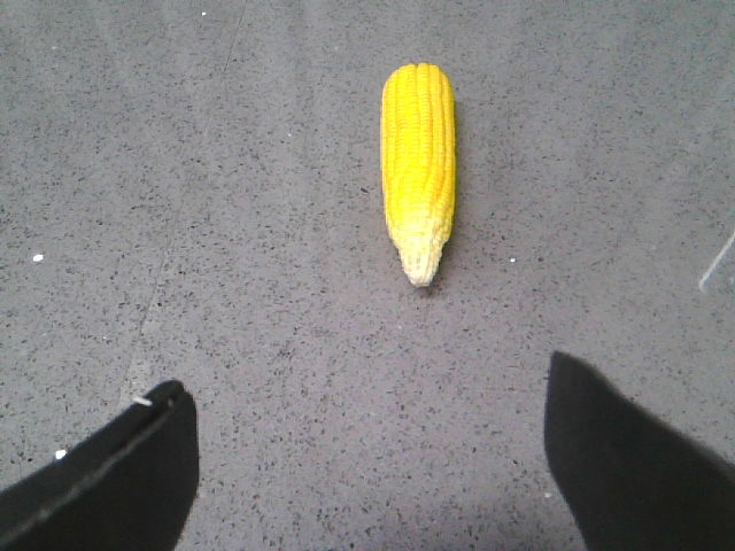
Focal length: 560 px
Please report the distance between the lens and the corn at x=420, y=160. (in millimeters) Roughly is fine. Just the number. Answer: 345
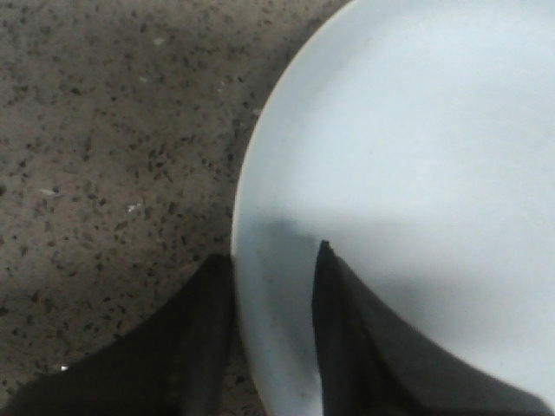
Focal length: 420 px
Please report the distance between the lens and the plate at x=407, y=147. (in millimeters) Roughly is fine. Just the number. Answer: 147
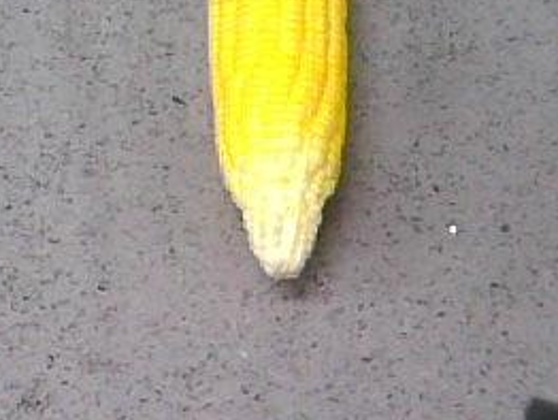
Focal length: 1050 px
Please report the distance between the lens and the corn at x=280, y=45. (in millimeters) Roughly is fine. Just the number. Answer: 348
